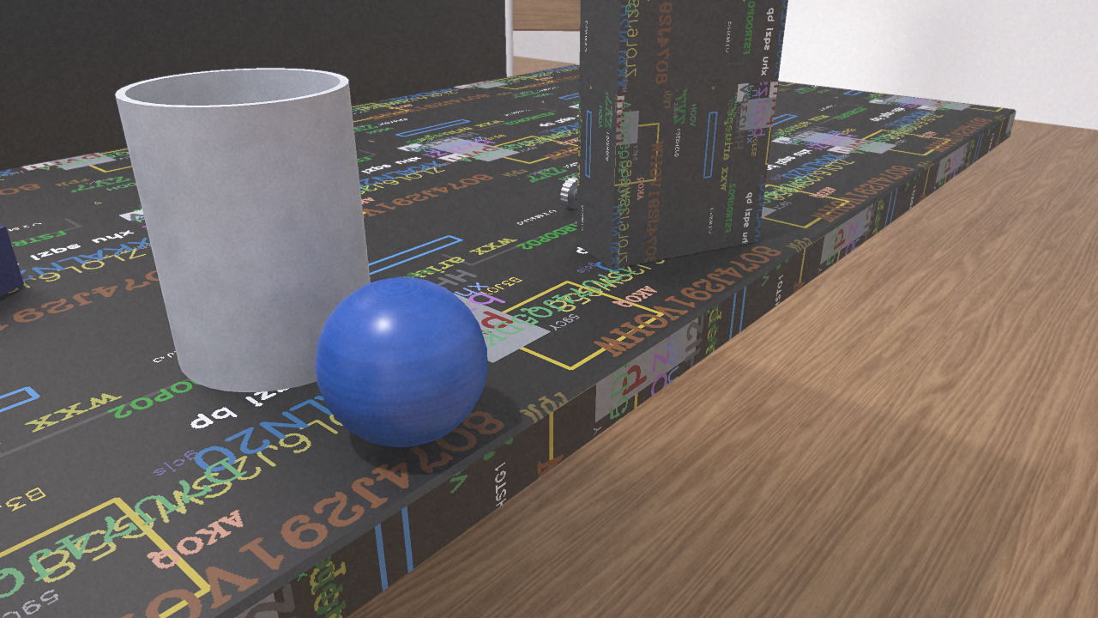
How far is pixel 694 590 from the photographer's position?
1180mm

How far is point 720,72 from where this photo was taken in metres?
0.386

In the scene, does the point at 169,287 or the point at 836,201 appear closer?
the point at 169,287

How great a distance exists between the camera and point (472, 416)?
11.16 inches

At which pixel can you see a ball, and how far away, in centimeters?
(401, 361), 23.5 centimeters

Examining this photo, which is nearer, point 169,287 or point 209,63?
point 169,287

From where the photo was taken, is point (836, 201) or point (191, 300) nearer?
point (191, 300)

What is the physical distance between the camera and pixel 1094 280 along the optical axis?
2230mm

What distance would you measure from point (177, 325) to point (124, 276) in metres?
0.129

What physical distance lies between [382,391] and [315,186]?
0.088 metres

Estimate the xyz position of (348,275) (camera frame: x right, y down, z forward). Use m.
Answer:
(-0.078, -0.013, 0.304)

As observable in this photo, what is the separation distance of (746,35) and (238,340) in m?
0.275

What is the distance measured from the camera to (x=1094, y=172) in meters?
3.236

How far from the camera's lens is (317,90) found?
0.319m

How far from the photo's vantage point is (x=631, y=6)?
1.156 feet

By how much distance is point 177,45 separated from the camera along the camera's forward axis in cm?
83.1

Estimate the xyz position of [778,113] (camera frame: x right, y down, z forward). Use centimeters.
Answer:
(22.3, -18.9, 75.7)
